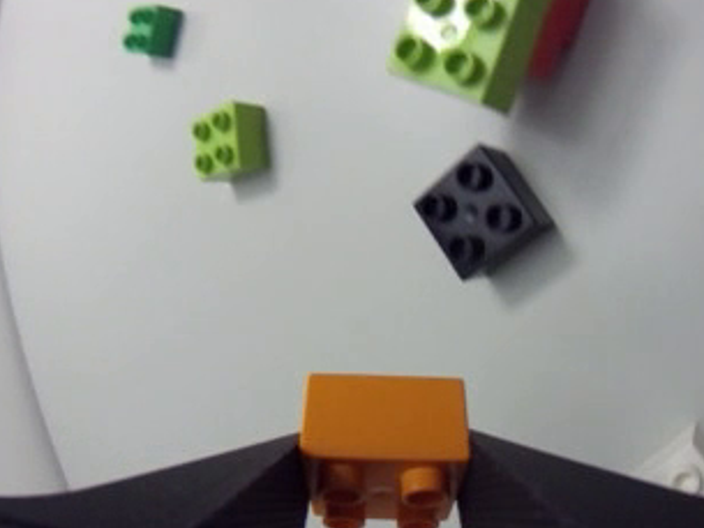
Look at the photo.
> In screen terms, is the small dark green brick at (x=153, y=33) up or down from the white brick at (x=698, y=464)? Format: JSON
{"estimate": "up"}
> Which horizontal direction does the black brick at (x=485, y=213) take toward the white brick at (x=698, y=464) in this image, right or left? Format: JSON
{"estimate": "right"}
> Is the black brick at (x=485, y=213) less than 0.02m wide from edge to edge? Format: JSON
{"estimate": false}
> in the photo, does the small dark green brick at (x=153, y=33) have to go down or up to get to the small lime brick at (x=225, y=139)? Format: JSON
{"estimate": "down"}
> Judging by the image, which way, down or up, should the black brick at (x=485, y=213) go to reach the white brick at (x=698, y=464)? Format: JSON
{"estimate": "down"}
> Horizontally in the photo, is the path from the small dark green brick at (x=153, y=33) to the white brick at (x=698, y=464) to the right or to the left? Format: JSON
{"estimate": "right"}
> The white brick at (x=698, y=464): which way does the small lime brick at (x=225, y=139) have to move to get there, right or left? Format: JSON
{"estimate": "right"}
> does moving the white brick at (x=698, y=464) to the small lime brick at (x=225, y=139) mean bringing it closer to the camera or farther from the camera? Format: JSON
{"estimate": "farther"}
